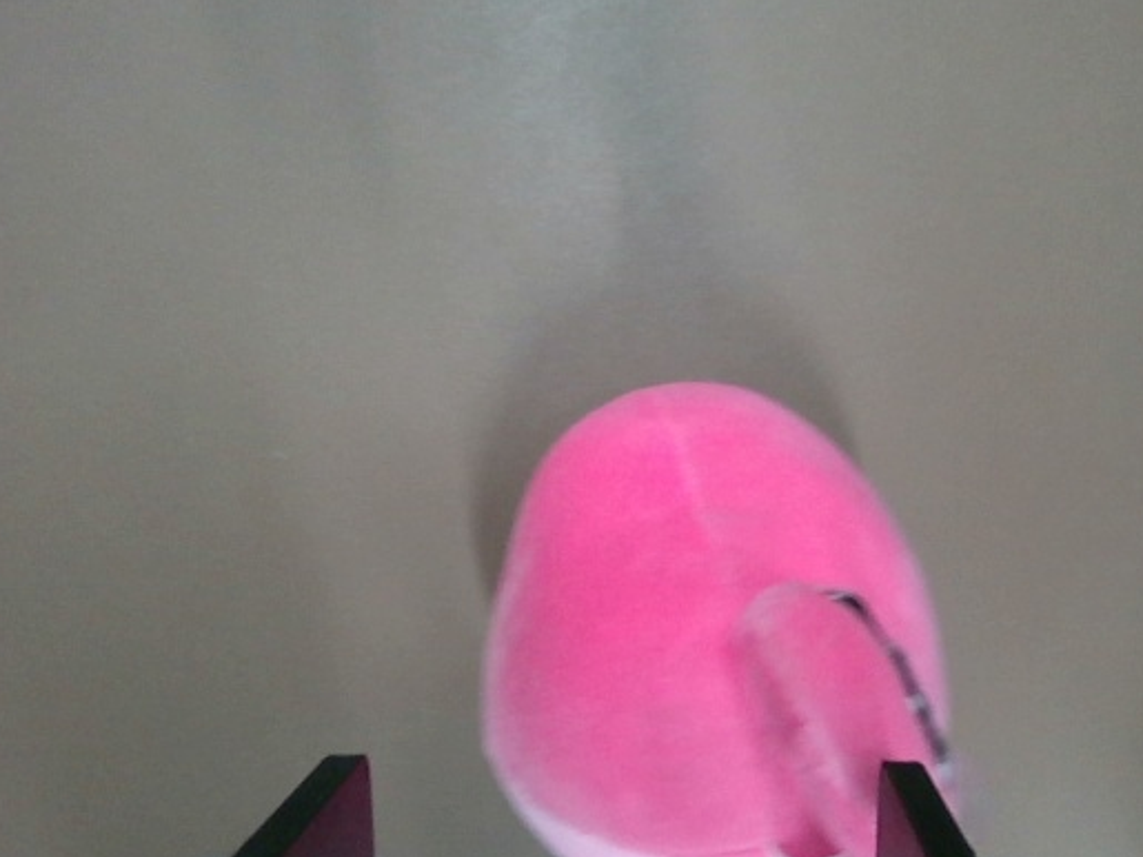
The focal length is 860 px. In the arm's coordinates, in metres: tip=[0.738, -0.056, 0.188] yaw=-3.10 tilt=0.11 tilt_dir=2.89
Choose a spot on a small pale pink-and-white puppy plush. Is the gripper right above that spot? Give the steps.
Small pale pink-and-white puppy plush: pixel (698, 700)
Going straight down, the gripper lands at: (619, 727)
Error right in the image ≈ 0.018 m
Error up in the image ≈ 0.008 m
Image right, in the arm's axes = (cos(yaw), sin(yaw)) = (cos(-3.10), sin(-3.10)) = (-0.999, -0.042)
Image up, in the arm's axes = (-sin(yaw), cos(yaw)) = (0.042, -0.999)
Move = error right * image right + error up * image up = 0.018 * (-0.999, -0.042) + 0.008 * (0.042, -0.999) = (-0.018, -0.009) m
Goal = tip + move = (0.738, -0.056) + (-0.018, -0.009) = (0.720, -0.065) m
Length of the move = sqrt((-0.018)^2 + (-0.009)^2) = 0.02012 m
Lined up (within 0.02 m)? 0.02012 >= 0.02, so no
